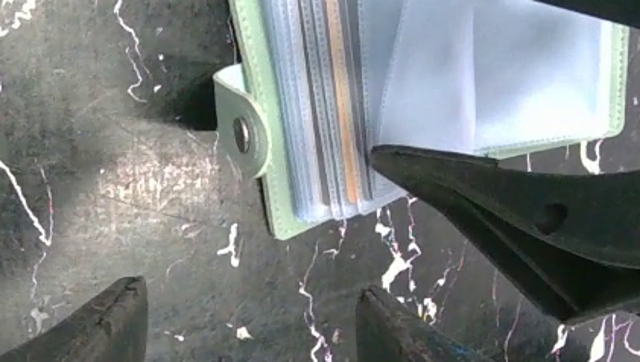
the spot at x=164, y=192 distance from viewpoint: 8.0 inches
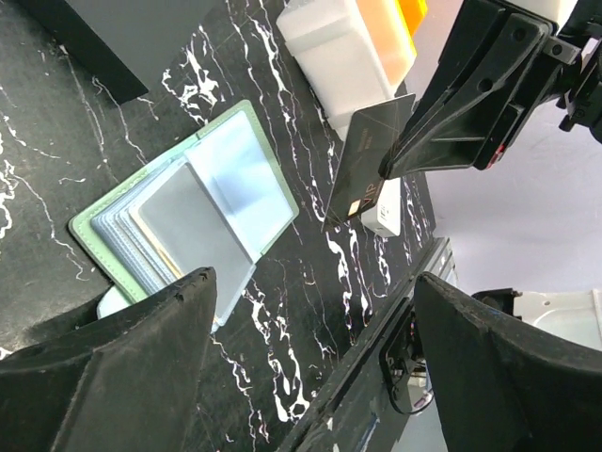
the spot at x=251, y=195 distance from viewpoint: 11.9 inches
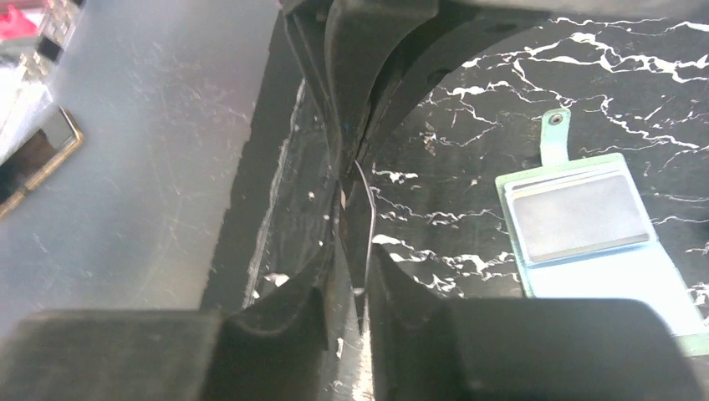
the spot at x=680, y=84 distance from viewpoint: 12.1 inches
